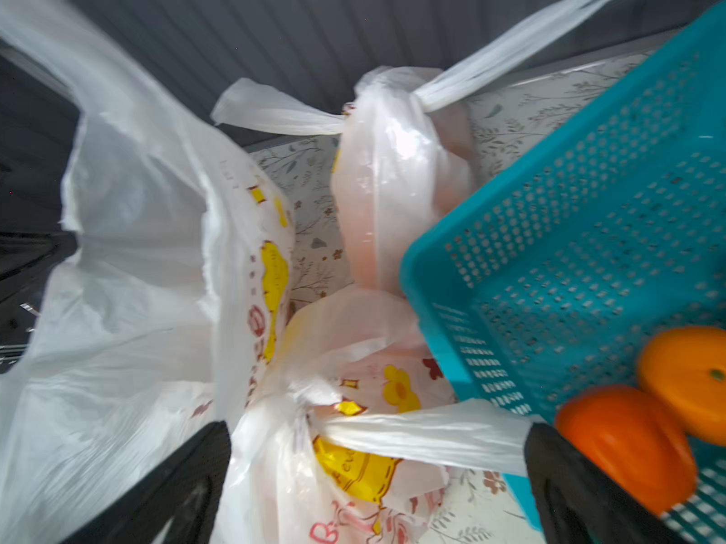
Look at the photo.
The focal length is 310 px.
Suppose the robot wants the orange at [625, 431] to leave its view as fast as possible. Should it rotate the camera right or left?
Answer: Left.
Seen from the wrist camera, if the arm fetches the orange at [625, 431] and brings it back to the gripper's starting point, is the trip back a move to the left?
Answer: Yes.
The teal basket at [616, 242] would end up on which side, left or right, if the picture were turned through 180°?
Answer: Left.
